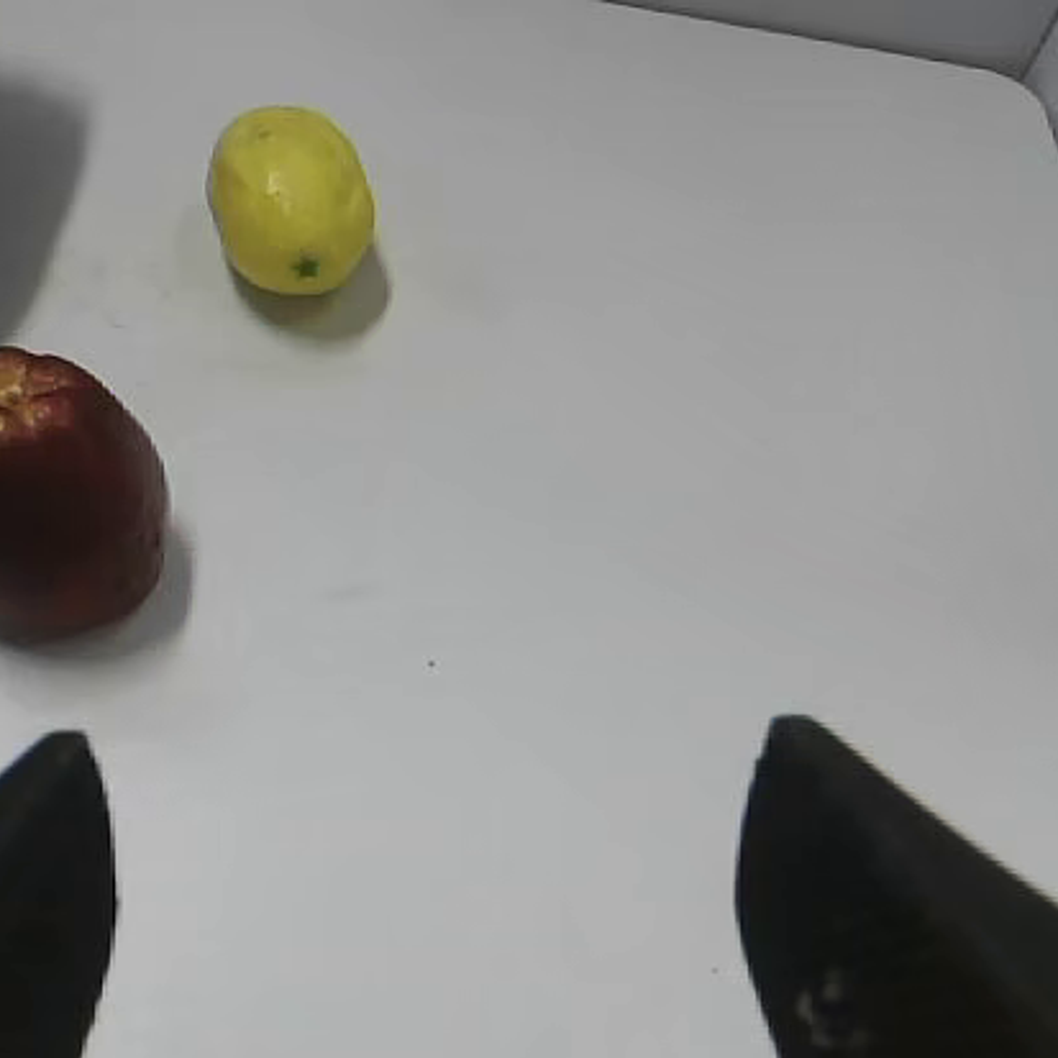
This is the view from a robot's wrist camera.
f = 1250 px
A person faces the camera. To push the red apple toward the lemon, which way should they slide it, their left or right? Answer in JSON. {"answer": "left"}
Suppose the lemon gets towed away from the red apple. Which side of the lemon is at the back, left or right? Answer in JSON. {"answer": "left"}
